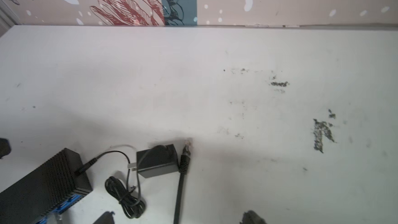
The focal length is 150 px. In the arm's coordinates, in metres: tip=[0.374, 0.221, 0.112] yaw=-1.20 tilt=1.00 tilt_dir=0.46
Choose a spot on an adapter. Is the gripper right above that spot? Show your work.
Adapter: at (158, 161)
Where the gripper would land: (189, 221)
Gap right in the picture ~ -0.034 m
Gap up in the picture ~ 0.059 m
Picture right, in the arm's axes = (cos(yaw), sin(yaw)) = (cos(-1.20), sin(-1.20)) = (0.362, -0.932)
Picture up, in the arm's axes = (-sin(yaw), cos(yaw)) = (0.932, 0.362)
Move = gap right * picture right + gap up * picture up = -0.034 * (0.362, -0.932) + 0.059 * (0.932, 0.362) = (0.043, 0.053) m
Target = tip + move = (0.374, 0.221) + (0.043, 0.053) = (0.417, 0.274) m
Length of the move = sqrt(0.043**2 + 0.053**2) = 0.068 m
Lined up (within 0.02 m)? 0.068 >= 0.02, so no
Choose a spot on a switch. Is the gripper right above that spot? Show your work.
Switch: at (32, 192)
Where the gripper would land: (189, 221)
Gap right in the picture ~ -0.202 m
Gap up in the picture ~ 0.031 m
Picture right, in the arm's axes = (cos(yaw), sin(yaw)) = (cos(-1.20), sin(-1.20)) = (0.362, -0.932)
Picture up, in the arm's axes = (-sin(yaw), cos(yaw)) = (0.932, 0.362)
Move = gap right * picture right + gap up * picture up = -0.202 * (0.362, -0.932) + 0.031 * (0.932, 0.362) = (-0.044, 0.199) m
Target = tip + move = (0.374, 0.221) + (-0.044, 0.199) = (0.330, 0.420) m
Length of the move = sqrt((-0.044)**2 + 0.199**2) = 0.204 m
Lined up (within 0.02 m)? 0.204 >= 0.02, so no
